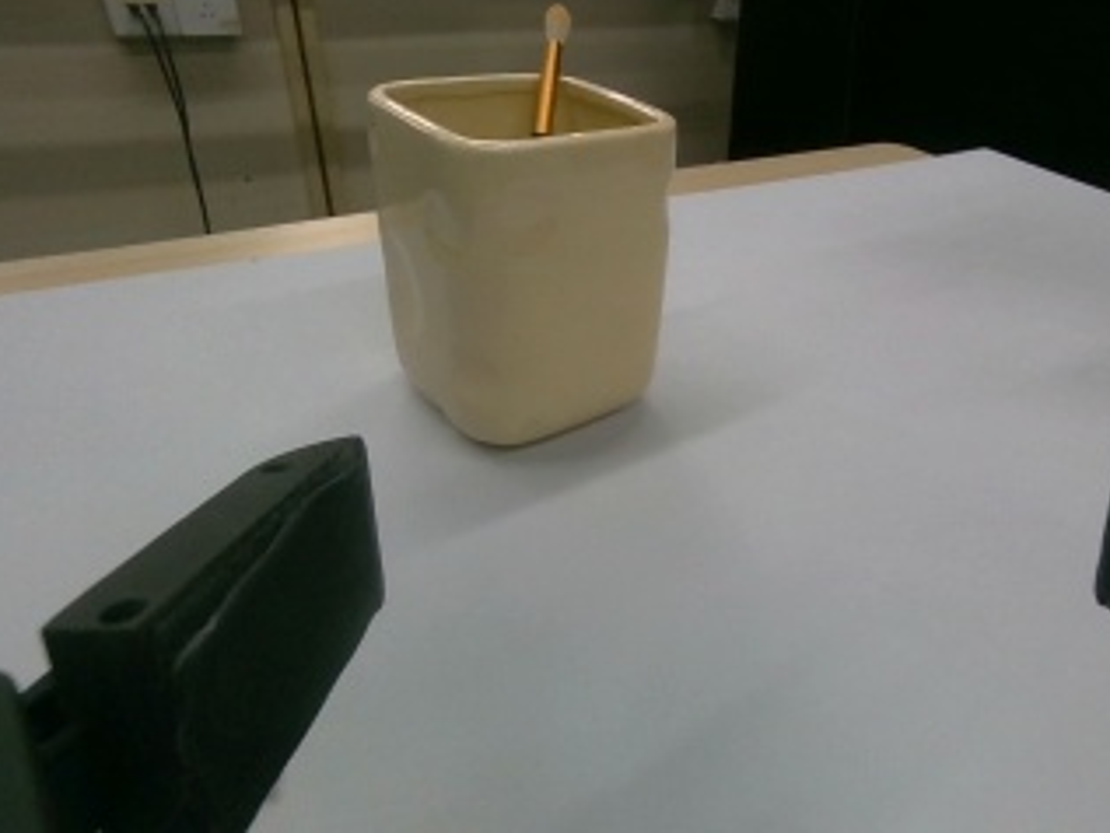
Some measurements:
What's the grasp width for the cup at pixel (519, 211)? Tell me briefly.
roughly 3.8 inches
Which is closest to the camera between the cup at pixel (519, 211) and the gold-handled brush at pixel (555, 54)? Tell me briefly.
Looks like the cup.
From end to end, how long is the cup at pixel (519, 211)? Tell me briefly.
Probably 5.4 inches.
